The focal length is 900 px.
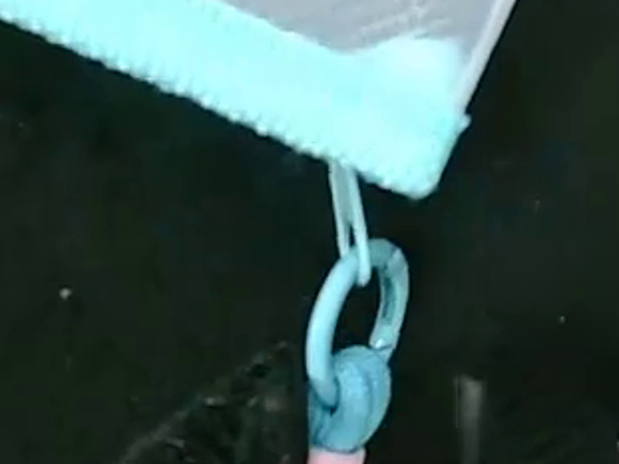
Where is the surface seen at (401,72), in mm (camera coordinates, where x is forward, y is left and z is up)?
(100, -10, 18)

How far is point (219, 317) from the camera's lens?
134 mm

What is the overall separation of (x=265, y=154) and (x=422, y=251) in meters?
0.027

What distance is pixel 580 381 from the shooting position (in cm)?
13.6

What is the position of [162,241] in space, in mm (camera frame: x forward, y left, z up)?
(131, 21, -1)

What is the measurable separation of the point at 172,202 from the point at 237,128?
0.014 metres

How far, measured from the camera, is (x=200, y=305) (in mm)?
133

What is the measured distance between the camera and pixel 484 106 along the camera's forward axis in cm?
12.9

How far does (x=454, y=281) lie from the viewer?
0.437ft

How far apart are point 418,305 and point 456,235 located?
12mm

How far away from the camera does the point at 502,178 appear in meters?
0.131

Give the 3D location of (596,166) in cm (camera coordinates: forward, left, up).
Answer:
(13.0, -4.2, 1.0)

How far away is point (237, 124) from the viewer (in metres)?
0.128

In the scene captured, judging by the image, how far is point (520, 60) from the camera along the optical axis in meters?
0.128

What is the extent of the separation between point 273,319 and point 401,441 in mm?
28

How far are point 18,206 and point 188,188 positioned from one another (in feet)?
0.076

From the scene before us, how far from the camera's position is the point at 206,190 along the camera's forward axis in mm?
130

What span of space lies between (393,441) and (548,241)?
0.039 meters
